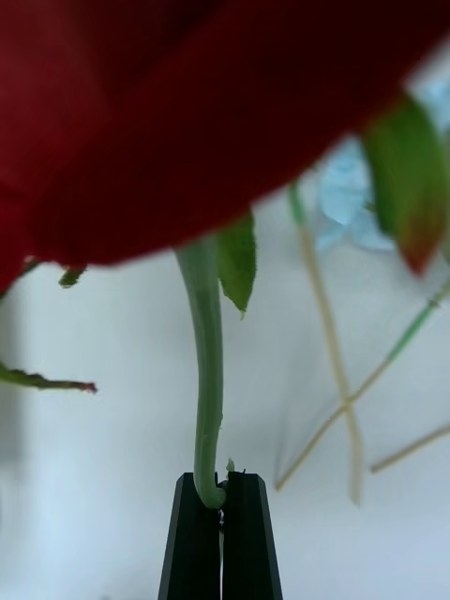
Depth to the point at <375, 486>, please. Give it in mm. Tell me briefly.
Around 280 mm.

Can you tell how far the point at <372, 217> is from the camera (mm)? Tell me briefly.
211 mm or so.

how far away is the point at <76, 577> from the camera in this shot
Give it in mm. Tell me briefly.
Close to 282 mm.

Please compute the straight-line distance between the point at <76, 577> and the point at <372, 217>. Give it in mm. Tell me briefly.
Looks like 338 mm.

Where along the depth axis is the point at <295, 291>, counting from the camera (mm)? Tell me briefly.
The depth is 229 mm.

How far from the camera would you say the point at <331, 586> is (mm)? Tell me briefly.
Estimated at 308 mm.

